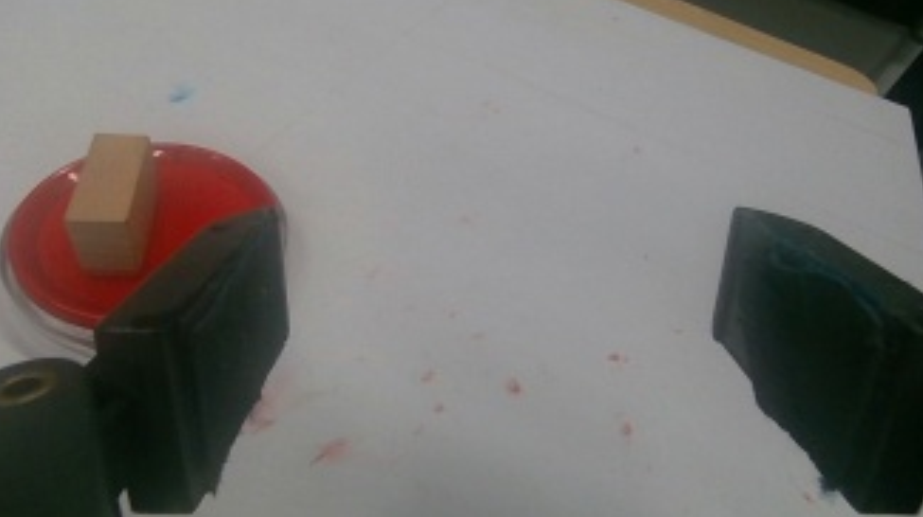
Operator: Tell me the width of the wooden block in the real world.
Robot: approx. 23 millimeters
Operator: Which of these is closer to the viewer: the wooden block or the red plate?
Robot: the wooden block
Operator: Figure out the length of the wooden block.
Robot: approx. 40 millimeters
